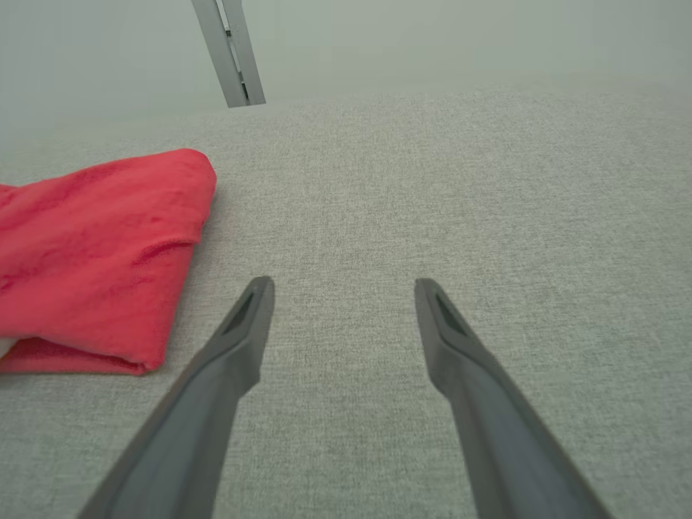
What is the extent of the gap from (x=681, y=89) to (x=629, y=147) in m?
0.648

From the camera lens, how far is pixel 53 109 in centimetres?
66.9

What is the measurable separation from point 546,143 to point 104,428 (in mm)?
314

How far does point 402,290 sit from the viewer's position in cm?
17.7

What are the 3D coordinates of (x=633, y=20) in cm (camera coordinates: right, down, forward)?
(48.5, -40.4, 59.5)

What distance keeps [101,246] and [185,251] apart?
1.56 inches

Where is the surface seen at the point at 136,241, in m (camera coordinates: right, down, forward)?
(-0.104, -0.009, 0.172)

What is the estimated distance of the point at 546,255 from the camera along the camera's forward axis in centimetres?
18.7

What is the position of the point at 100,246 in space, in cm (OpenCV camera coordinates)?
(-12.1, -0.6, 16.9)

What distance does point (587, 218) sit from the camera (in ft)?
0.667

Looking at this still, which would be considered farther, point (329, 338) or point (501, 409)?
point (329, 338)

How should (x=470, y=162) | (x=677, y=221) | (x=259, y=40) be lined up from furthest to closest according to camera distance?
(x=259, y=40), (x=470, y=162), (x=677, y=221)

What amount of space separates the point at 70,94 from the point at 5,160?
40.3cm

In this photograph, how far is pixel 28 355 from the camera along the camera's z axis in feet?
0.522

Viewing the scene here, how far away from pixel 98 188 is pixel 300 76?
21.38 inches

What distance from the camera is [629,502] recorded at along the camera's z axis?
0.115 m

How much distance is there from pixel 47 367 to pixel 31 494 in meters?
0.054

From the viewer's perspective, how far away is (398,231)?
8.10 inches

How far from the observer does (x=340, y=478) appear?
12.7 cm

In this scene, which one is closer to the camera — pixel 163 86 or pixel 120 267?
pixel 120 267

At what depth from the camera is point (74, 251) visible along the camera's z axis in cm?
16.7

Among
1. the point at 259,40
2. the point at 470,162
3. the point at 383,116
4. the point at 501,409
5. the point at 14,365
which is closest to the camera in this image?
the point at 501,409
